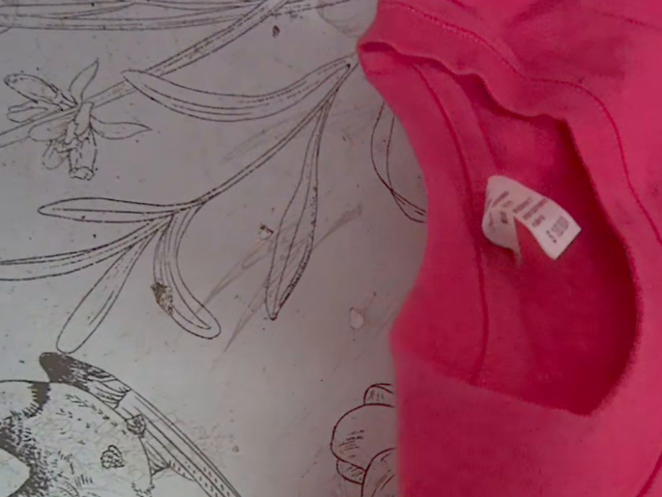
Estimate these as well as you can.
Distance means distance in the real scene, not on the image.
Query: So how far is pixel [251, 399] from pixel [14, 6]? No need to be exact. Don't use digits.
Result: One hundred forty-nine millimetres
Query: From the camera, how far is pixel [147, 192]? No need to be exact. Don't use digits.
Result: Two hundred fifty-six millimetres
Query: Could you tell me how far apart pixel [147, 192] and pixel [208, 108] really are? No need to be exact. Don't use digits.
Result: Thirty-six millimetres
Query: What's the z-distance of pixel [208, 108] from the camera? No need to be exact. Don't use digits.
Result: Two hundred sixty millimetres
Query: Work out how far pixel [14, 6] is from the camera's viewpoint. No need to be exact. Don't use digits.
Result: Two hundred sixty-seven millimetres
